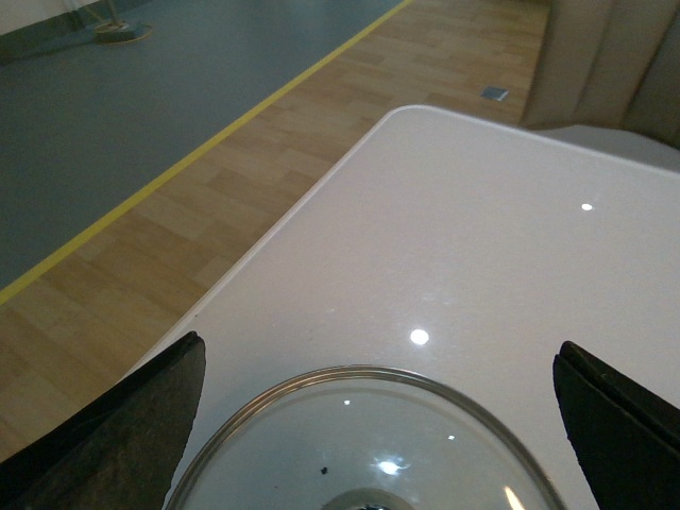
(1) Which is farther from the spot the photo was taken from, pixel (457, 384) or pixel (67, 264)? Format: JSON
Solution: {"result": "pixel (67, 264)"}
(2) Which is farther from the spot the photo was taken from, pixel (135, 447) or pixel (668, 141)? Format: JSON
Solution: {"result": "pixel (668, 141)"}
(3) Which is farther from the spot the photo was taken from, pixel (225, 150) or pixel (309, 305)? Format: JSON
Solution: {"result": "pixel (225, 150)"}
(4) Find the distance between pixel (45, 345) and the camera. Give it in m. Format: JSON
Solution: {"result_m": 1.171}
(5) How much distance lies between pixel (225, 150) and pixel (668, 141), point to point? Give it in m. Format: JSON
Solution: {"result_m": 1.546}
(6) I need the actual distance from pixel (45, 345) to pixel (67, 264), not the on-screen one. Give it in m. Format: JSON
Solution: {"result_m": 0.318}
